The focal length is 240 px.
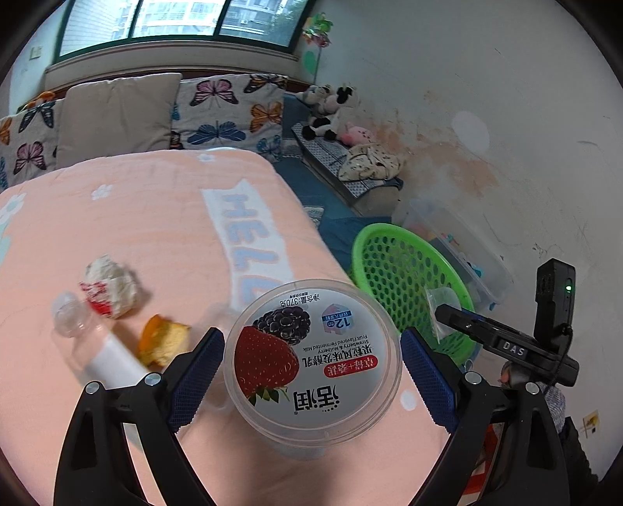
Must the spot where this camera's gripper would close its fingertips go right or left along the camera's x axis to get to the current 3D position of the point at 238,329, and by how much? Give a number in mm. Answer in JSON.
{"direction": "left", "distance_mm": 38}

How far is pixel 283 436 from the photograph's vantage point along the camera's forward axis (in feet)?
0.275

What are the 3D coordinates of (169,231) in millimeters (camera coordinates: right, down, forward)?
(-179, -43, 267)

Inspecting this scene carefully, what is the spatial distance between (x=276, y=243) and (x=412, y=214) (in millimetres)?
567

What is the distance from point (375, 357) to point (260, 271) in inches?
7.81

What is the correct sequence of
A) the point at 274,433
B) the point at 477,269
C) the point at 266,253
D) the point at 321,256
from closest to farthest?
the point at 274,433 → the point at 266,253 → the point at 321,256 → the point at 477,269

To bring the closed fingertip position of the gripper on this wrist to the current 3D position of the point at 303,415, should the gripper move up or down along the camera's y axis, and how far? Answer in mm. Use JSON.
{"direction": "down", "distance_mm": 29}

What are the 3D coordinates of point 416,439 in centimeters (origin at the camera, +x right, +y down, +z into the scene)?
(11.1, 18.3, 18.5)

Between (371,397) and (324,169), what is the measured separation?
46.55 inches

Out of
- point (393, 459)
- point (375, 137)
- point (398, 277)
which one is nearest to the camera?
point (393, 459)

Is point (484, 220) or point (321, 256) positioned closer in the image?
point (321, 256)

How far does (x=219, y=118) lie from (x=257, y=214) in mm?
838

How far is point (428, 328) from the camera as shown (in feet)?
1.467

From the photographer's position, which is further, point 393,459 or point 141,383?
point 393,459

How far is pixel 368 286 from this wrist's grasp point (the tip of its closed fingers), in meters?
0.173

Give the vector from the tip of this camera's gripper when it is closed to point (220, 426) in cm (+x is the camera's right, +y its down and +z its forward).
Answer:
(-7.2, 9.5, 2.1)

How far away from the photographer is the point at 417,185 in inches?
38.94

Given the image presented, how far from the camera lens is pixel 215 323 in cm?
21.4

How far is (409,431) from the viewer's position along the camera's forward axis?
190 millimetres

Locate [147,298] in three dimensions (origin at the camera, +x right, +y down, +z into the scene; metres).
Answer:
(-0.165, 0.034, 0.201)

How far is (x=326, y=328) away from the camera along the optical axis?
4.45 inches

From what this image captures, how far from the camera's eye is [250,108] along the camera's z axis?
919 mm

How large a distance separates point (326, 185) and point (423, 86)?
2.363ft

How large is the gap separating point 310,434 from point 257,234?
0.882 ft

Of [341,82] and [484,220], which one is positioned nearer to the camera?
[484,220]

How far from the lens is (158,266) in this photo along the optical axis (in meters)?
0.230

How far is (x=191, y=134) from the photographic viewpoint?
33.01 inches
